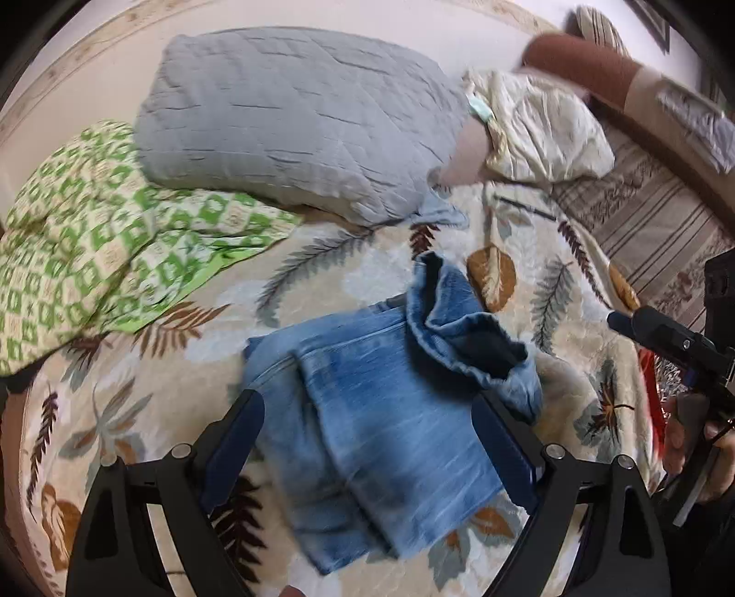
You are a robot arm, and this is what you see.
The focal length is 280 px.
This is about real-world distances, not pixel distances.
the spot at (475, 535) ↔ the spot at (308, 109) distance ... 54.8 cm
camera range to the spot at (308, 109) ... 32.1 cm
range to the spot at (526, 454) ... 6.8 cm
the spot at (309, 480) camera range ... 16.5 cm
